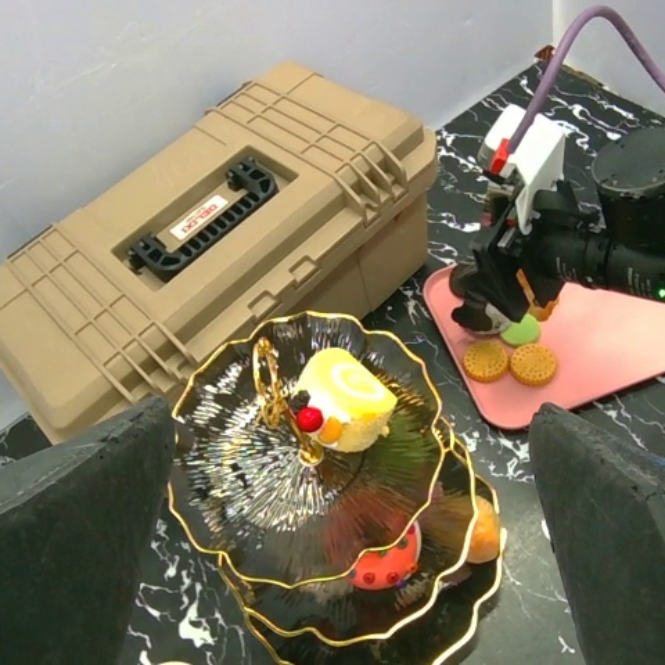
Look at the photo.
<question>Distance from the end of the fingers to the yellow roll cake, please. [millimeters] Roughly is fine. Spell it out.</question>
<answer>One hundred ninety-one millimetres.</answer>
